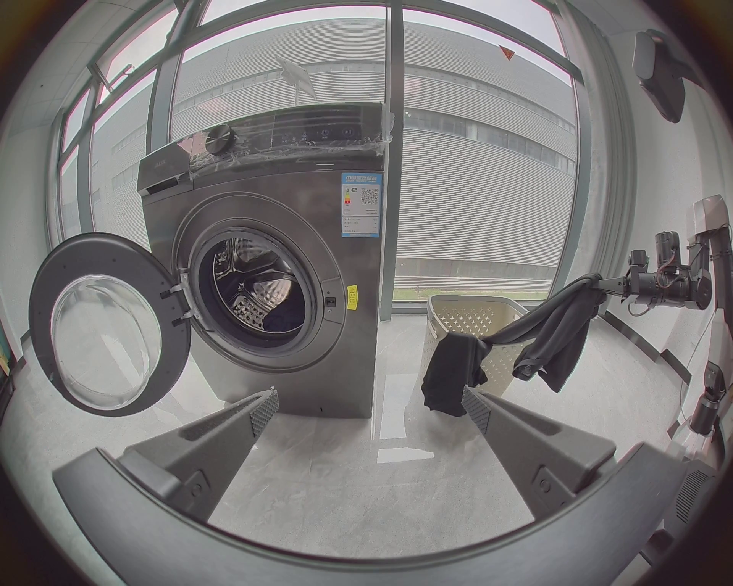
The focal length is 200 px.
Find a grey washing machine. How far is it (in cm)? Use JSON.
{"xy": [263, 208], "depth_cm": 32.3}
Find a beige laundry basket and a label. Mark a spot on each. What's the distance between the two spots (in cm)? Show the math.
Beige laundry basket: at (479, 316), depth ≈ 74.0 cm
Label: at (360, 190), depth ≈ 30.8 cm
Gap across the image ≈ 54.5 cm
Depth gap = 74.0 − 30.8 = 43.2 cm
Straight-line distance = √(gap across the image² + depth gap²) = √(54.5² + 43.2²) = 69.5 cm
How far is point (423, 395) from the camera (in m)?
0.704
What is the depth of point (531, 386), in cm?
67.8
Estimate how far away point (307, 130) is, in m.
0.258
